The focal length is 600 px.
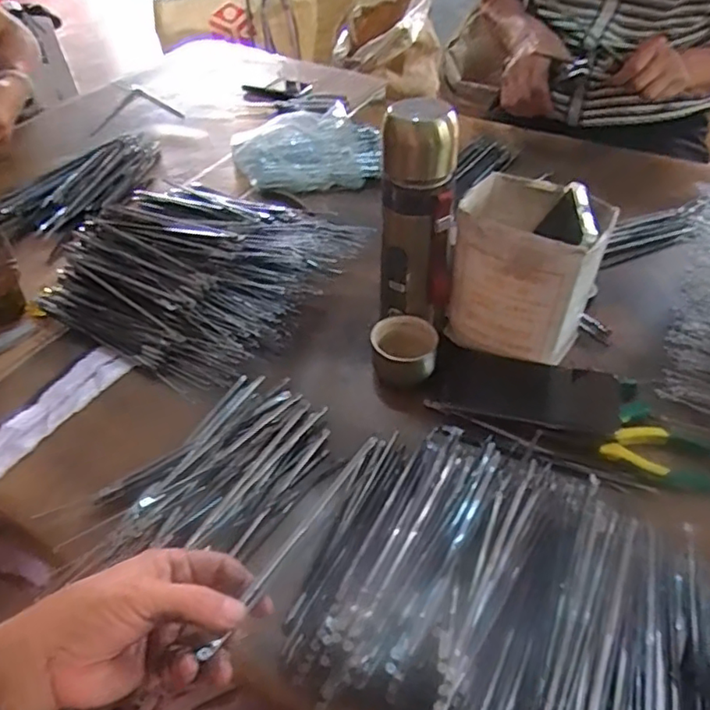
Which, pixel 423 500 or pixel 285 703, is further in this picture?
pixel 423 500

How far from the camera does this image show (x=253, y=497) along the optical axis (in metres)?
0.510

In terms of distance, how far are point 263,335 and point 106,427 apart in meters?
0.176

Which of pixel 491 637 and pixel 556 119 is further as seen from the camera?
pixel 556 119

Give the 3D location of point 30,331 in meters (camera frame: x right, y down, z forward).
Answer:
(-0.363, -0.026, 0.677)

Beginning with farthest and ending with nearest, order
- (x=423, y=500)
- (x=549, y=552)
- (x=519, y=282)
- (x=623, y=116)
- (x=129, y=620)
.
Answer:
(x=623, y=116) > (x=519, y=282) > (x=423, y=500) > (x=549, y=552) > (x=129, y=620)

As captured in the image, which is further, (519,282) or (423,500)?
(519,282)

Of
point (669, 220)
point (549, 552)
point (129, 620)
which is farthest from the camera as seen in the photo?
point (669, 220)

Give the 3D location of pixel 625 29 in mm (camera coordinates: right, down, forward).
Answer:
(421, -508, 942)

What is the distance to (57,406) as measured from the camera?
1.939 feet

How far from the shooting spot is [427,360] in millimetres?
580

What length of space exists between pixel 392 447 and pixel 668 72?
25.31 inches

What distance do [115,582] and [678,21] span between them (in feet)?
3.487

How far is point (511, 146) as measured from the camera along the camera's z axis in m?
0.922

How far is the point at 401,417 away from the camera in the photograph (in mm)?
581

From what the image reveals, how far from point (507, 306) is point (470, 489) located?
0.597ft

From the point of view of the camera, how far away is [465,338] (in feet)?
2.047

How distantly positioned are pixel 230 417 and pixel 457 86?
3.639 feet

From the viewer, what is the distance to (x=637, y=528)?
0.443m

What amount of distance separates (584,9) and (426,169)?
670mm

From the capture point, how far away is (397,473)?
517mm

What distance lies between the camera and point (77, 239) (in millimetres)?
691

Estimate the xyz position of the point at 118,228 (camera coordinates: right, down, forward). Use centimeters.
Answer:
(-26.7, -14.2, 68.1)
